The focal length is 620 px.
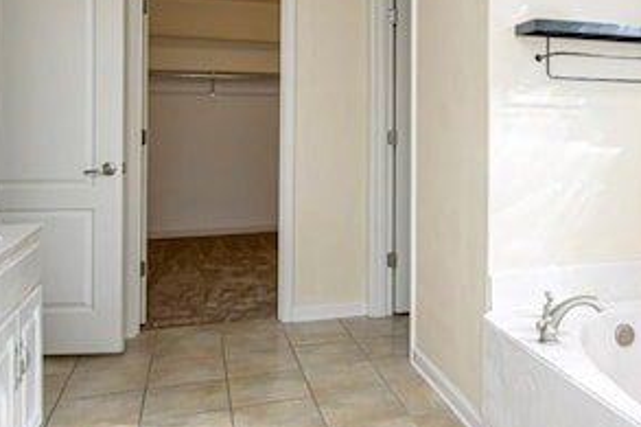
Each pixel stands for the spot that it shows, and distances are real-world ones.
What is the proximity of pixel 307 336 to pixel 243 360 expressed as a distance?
41 cm

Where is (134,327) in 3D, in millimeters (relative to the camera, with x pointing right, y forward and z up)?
(-944, 3725, -575)

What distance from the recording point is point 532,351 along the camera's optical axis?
6.09ft

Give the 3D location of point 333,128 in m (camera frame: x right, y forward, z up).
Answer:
(0.10, 3.68, 0.51)

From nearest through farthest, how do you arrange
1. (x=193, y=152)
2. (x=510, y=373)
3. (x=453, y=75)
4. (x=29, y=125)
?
(x=510, y=373)
(x=453, y=75)
(x=29, y=125)
(x=193, y=152)

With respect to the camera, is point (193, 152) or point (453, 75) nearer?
point (453, 75)

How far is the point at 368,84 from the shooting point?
11.9 feet

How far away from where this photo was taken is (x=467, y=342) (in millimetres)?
2400

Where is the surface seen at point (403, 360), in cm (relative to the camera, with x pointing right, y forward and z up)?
(43, 311, -69)

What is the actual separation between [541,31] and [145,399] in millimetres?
2182

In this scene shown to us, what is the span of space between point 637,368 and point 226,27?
4.95 m

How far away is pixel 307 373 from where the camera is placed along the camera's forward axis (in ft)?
9.99

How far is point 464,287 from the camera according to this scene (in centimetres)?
240

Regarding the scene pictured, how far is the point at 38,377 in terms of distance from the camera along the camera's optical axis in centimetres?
248

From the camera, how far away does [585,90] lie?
84.4 inches

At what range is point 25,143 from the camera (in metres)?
3.29

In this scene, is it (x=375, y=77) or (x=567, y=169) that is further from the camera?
(x=375, y=77)

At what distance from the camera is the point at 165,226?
21.6 feet

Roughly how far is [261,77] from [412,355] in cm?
411

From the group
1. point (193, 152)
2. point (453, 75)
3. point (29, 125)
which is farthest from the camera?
point (193, 152)

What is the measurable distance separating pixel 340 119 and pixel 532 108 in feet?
5.55

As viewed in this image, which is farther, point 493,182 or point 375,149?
point 375,149

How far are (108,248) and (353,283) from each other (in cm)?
133
